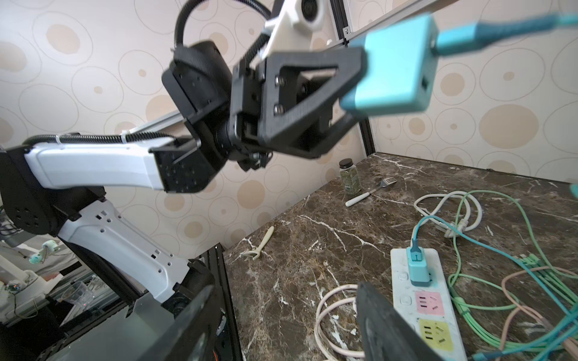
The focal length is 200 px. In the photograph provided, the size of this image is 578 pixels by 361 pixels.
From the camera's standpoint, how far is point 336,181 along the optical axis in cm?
77.5

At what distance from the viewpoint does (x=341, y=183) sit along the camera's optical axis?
75.6 centimetres

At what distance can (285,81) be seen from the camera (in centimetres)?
15.5

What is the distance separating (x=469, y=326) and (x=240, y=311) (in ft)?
1.370

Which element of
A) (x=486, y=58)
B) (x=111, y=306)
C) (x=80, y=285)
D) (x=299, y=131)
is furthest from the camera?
(x=80, y=285)

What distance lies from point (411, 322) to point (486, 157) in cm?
50.5

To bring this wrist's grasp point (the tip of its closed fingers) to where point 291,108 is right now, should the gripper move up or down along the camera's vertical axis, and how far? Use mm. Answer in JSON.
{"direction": "up", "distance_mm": 101}

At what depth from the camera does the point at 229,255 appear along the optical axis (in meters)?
0.656

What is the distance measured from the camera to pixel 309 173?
0.828 meters

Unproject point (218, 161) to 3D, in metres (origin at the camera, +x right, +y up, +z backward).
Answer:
(-0.089, 0.020, -0.256)

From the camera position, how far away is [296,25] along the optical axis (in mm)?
184

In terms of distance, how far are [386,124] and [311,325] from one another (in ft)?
2.306

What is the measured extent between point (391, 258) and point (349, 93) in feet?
1.338

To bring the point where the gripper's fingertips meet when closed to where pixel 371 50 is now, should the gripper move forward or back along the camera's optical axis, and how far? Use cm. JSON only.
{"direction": "forward", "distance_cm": 2.0}

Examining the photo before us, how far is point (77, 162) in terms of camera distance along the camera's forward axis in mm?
255

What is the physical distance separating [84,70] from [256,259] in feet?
2.069

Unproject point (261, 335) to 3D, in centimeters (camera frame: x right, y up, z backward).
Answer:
(-5.3, -29.0, -39.7)

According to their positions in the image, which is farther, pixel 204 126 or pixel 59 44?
pixel 59 44

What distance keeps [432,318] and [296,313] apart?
0.761ft

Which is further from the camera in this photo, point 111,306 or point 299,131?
point 111,306

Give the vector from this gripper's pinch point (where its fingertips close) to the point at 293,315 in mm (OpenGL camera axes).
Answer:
(11, -207, -311)

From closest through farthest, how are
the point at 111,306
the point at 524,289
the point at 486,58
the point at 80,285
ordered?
the point at 524,289
the point at 486,58
the point at 111,306
the point at 80,285

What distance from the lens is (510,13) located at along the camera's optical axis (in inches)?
15.92

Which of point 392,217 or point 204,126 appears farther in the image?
point 392,217

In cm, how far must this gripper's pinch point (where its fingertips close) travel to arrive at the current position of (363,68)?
11.9

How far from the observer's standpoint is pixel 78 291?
2.691 ft

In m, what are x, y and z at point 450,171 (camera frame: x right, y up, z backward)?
(0.459, 0.017, -0.576)
